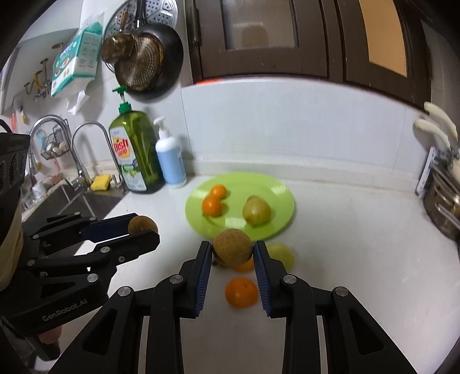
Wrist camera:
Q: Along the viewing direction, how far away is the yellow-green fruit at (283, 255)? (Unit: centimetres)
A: 22.2cm
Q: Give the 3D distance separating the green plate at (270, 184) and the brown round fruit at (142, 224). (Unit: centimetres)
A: 31.7cm
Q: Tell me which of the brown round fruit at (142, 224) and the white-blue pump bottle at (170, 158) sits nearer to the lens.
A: The brown round fruit
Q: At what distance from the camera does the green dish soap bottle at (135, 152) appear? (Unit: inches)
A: 14.6in
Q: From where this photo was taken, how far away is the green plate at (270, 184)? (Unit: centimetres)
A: 40.1cm
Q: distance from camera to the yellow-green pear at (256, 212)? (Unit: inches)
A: 11.5in
